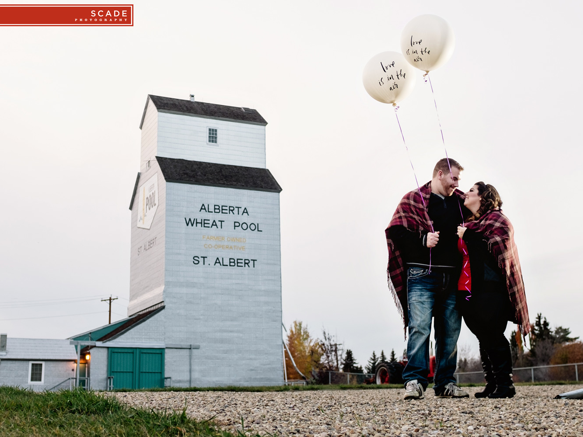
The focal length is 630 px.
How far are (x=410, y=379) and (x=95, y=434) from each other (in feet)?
11.4

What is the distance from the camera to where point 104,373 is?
85.7ft

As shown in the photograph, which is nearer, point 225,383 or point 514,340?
point 225,383

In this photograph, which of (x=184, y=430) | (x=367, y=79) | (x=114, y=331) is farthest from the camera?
(x=114, y=331)

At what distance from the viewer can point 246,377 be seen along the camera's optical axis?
1139 inches

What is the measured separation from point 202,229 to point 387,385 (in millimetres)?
14112

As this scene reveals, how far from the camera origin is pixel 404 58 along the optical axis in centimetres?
831

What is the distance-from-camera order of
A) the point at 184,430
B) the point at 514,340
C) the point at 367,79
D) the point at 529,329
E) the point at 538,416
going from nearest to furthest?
the point at 184,430 < the point at 538,416 < the point at 529,329 < the point at 367,79 < the point at 514,340

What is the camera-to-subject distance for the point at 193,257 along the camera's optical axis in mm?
28980

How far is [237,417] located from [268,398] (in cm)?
276

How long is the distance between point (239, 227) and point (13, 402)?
24.4m

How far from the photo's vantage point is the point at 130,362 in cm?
2684

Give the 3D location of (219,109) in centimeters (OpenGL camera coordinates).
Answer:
(-386, 584, -3400)

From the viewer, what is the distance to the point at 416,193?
6.88 meters

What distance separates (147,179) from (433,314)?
27.0m

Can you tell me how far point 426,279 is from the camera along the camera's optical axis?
6.56 metres

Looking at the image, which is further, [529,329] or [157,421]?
[529,329]

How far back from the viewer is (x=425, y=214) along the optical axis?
22.1 ft

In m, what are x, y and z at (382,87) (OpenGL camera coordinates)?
(1.19, 1.72, -8.28)

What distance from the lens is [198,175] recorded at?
30481mm

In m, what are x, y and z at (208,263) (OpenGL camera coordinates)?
(-3.82, -2.09, -29.22)

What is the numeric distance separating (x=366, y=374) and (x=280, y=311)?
5095mm

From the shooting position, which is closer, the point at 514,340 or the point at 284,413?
the point at 284,413
